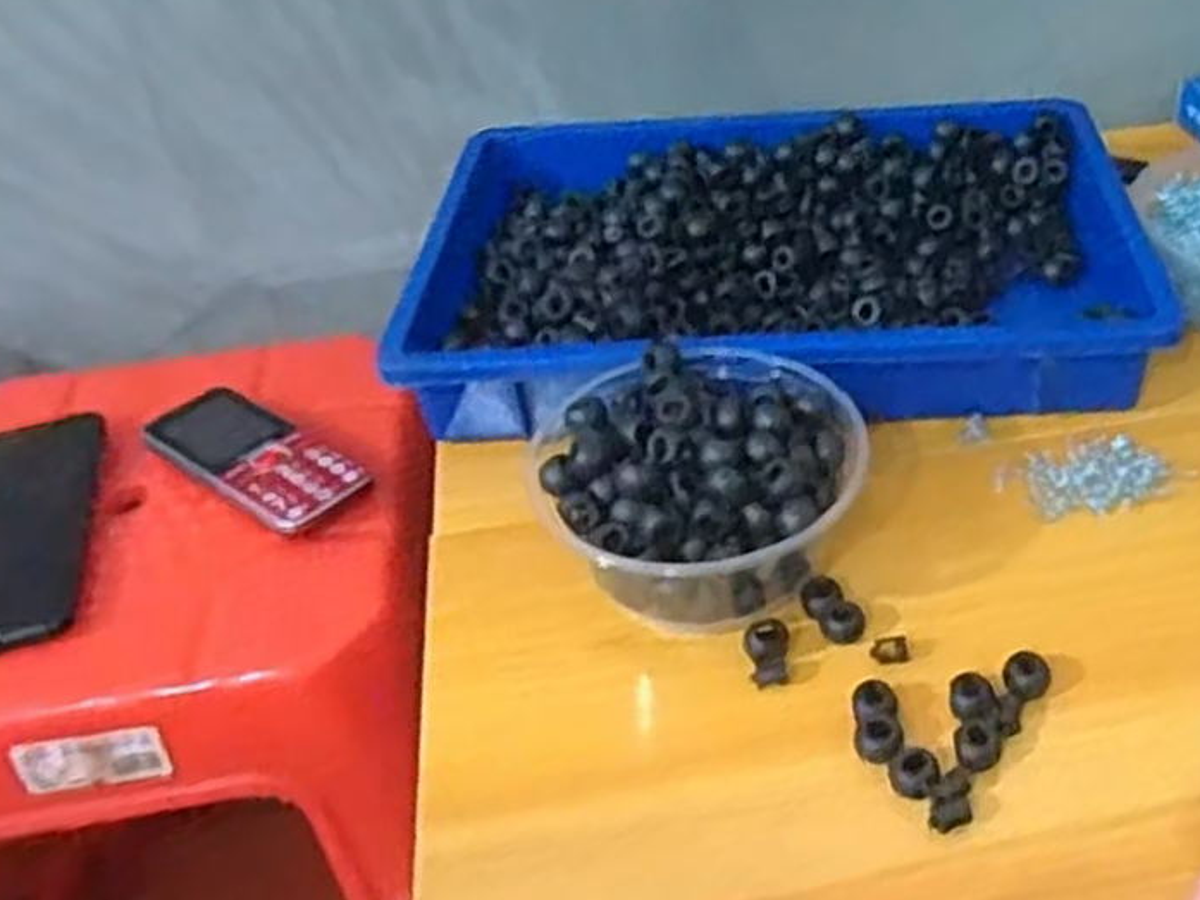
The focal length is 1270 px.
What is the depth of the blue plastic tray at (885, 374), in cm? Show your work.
Endpoints: (381, 339), (1178, 298)
Actual size ≈ 42.2 cm
Size in the image = √((1178 - 381)² + (339 - 298)²) = 798 px
Distance from the camera = focal length · actual size / size in the image = 1270 · 42.2 / 798 = 67.2 cm
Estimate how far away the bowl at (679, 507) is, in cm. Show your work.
Endpoints: (529, 475), (867, 475)
Actual size ≈ 13.9 cm
Size in the image = 867 - 529 = 338 px
Distance from the camera = focal length · actual size / size in the image = 1270 · 13.9 / 338 = 52.2 cm
